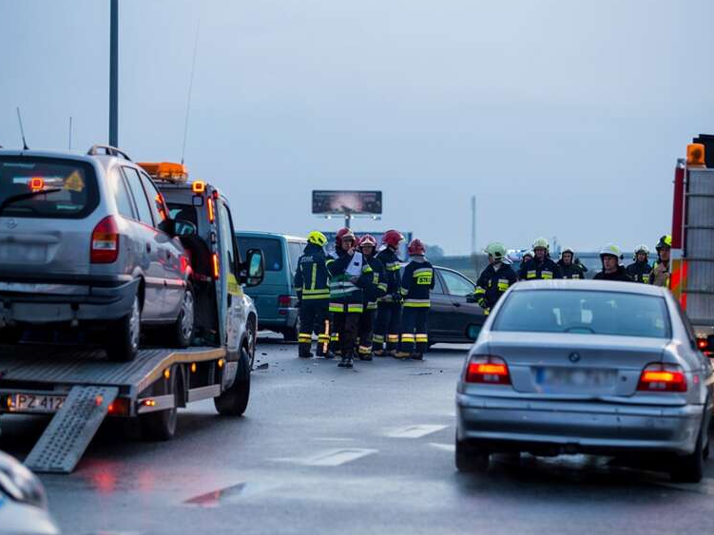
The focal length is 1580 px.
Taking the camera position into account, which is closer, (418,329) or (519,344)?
(519,344)

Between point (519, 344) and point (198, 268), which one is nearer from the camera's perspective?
point (519, 344)

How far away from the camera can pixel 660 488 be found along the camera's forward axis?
1086cm

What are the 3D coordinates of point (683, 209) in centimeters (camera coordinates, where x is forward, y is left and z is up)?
(1509, -311, 55)

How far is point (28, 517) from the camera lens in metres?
5.49

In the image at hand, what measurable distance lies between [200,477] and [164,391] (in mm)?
1766

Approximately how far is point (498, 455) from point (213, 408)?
16.6 feet

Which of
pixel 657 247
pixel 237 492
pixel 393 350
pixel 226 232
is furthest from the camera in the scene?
pixel 393 350

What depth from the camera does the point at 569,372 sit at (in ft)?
34.5

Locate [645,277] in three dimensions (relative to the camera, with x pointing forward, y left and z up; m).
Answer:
(25.74, -4.69, -0.17)

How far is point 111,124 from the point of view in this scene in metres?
25.2

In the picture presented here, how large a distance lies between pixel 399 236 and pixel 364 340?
1.89 m

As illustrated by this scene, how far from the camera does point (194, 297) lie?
1500 cm

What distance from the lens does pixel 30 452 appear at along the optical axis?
1108cm

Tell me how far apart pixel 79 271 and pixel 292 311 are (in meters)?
17.8

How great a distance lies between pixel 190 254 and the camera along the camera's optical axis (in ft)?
49.0

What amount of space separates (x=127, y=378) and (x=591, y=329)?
339cm

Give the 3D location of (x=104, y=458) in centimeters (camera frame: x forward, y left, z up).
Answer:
(1196, 191, -144)

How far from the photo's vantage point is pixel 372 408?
1695 centimetres

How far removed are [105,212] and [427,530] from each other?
13.8 ft

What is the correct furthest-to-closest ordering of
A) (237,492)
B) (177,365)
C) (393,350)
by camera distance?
(393,350), (177,365), (237,492)

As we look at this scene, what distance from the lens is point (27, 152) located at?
1206 centimetres

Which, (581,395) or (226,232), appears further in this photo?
(226,232)
